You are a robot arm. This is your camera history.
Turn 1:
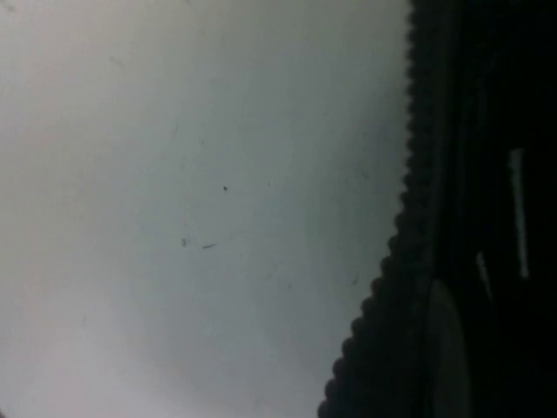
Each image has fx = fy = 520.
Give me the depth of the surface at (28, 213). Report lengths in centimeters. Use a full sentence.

In this image, the depth of the surface at (28, 213) is roughly 25.1cm.

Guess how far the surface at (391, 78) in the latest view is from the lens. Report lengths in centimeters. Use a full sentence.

In camera coordinates, the surface at (391, 78) in the latest view has a depth of 22.3cm.

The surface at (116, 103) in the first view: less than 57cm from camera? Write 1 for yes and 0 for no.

1

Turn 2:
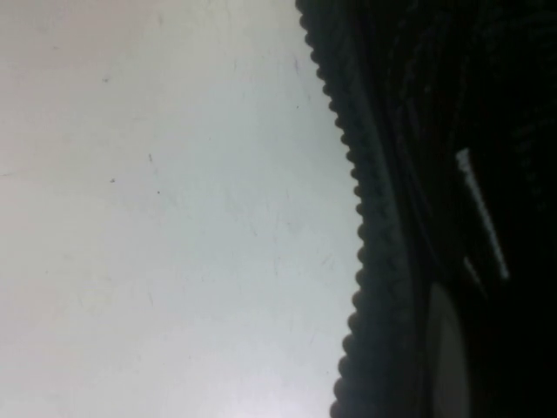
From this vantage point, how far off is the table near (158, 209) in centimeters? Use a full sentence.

Measured from the camera, the table near (158, 209) is 31.1cm away.

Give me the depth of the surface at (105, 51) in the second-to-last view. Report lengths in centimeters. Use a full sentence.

Along the camera's viewing axis, the surface at (105, 51) in the second-to-last view is 24.0cm out.

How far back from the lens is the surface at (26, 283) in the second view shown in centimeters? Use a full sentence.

Measured from the camera, the surface at (26, 283) in the second view shown is 28.5cm away.

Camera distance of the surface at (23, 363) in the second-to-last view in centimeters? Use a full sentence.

As far as I can tell, the surface at (23, 363) in the second-to-last view is 25.4cm from the camera.

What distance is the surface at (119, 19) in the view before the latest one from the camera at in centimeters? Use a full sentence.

The photo places the surface at (119, 19) in the view before the latest one at a depth of 23.8cm.

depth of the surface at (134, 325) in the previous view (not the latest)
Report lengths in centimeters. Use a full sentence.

Relative to the camera, the surface at (134, 325) in the previous view (not the latest) sits at a depth of 24.7cm.

